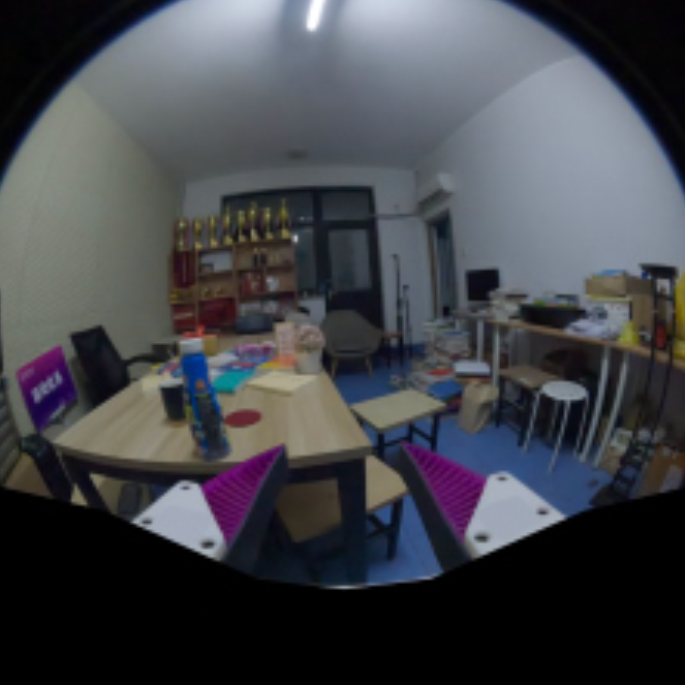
1. Compute the norm of the vector from the spot at (413, 209) to the spot at (240, 237). Answer in feet. Return JSON.
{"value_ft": 9.0}
2. the depth at the small red disc, in feet? Return JSON.
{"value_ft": 2.0}
3. Where in the image can you see a shelf? Return JSON.
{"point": [240, 271]}
4. Give the pixel coordinates of a low wooden seat. Return JSON.
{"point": [395, 410]}
5. From the viewpoint of this shot, is the spot at (159, 175) under 3.6 ft away? Return JSON.
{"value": false}
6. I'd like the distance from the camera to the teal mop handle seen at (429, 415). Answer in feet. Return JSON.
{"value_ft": null}
